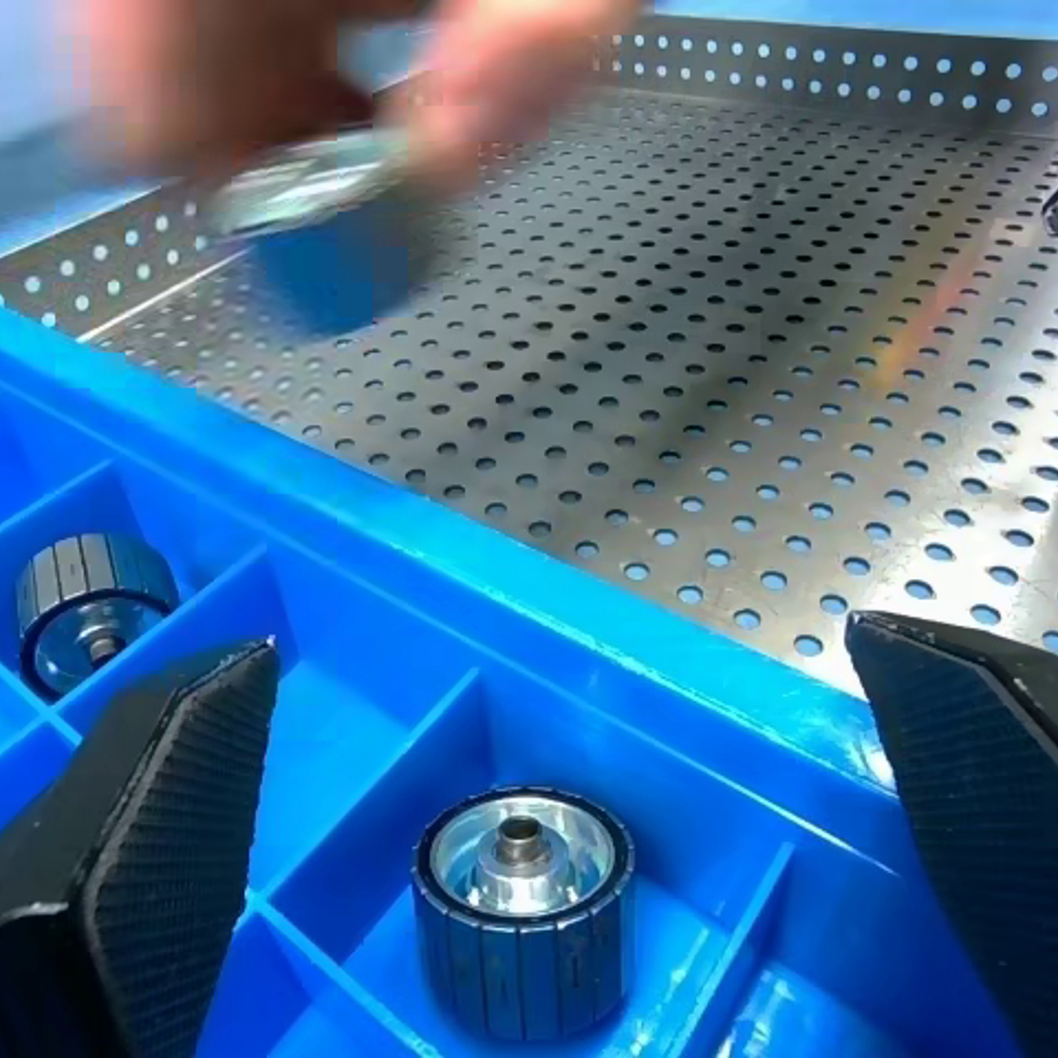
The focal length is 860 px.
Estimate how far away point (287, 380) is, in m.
0.324
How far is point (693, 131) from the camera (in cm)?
46.9
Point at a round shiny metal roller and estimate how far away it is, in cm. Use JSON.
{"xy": [525, 871], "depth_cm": 13.4}
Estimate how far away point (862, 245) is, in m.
0.356
